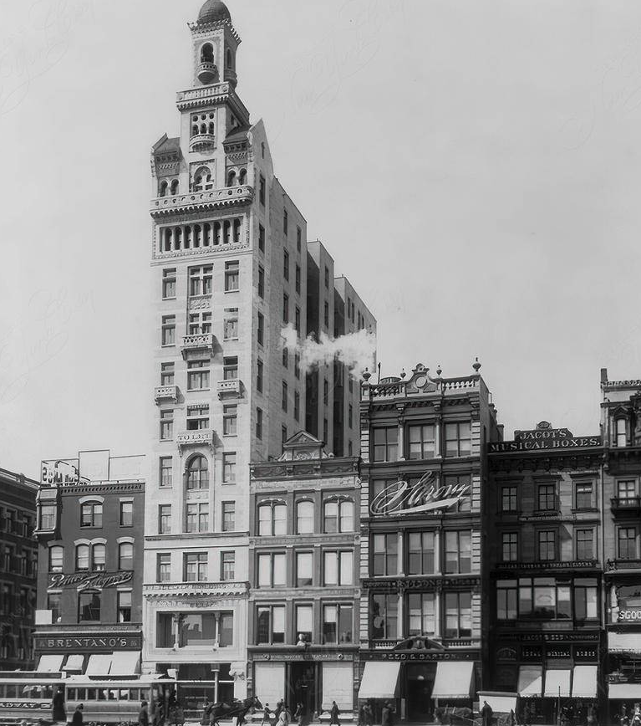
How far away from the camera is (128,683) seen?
208 feet

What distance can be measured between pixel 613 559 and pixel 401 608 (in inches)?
502

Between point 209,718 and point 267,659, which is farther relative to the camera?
point 267,659

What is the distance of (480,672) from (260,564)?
628 inches

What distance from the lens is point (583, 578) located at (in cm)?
7353

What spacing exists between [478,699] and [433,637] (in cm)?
468

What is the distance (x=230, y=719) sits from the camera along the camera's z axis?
72.1 meters

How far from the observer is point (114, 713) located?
6324 centimetres

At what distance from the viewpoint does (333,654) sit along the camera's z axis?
76882 mm

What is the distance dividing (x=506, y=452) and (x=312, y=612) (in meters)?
15.6

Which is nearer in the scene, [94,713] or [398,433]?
[94,713]

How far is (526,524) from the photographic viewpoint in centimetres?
7542

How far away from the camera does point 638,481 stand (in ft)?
242

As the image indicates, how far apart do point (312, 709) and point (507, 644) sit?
12.5 metres

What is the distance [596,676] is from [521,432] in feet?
50.2

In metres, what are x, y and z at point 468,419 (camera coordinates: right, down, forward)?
(8.94, 3.41, 76.13)

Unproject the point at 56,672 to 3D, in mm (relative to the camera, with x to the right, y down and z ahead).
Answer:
(-14531, 16996, 69488)

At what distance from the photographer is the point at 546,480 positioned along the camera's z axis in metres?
75.7

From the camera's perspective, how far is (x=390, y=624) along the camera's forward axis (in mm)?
75295

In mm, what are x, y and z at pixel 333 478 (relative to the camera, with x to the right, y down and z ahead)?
(793, 7314, 79626)
